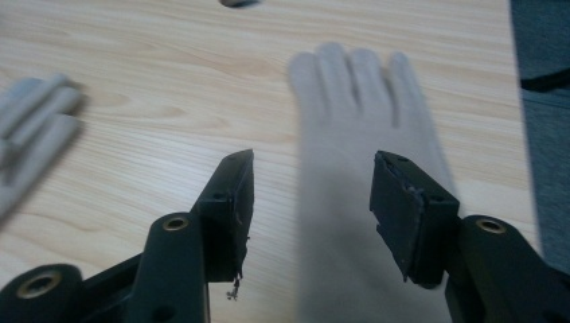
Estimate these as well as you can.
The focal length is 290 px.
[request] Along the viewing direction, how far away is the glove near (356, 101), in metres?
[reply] 0.185
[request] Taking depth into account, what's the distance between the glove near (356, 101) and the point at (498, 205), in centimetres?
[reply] 9.8
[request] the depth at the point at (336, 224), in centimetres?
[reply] 14.6
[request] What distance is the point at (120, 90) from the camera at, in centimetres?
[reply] 23.0
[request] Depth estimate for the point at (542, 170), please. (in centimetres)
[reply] 85.9
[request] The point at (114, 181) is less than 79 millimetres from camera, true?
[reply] nope
